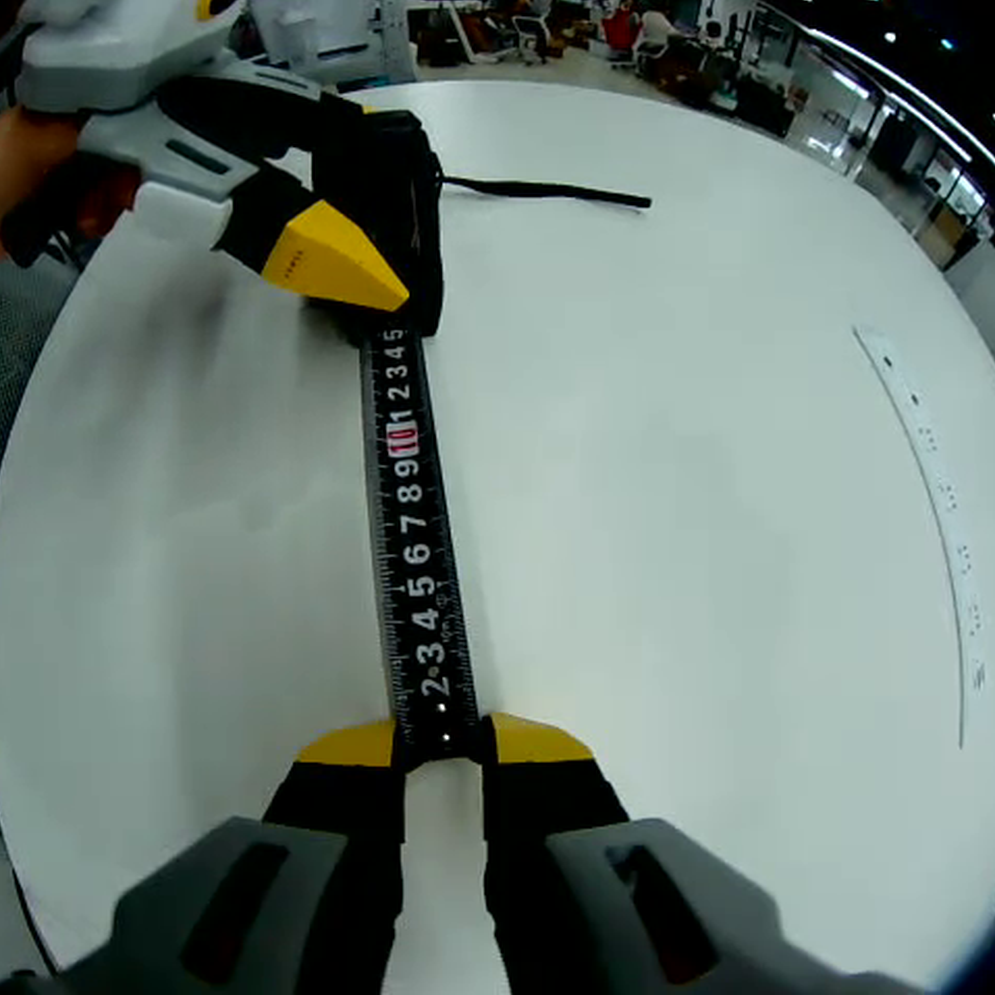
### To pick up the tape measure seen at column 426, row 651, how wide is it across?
approximately 2.2 cm

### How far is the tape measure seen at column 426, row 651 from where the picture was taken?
approximately 11.2 cm

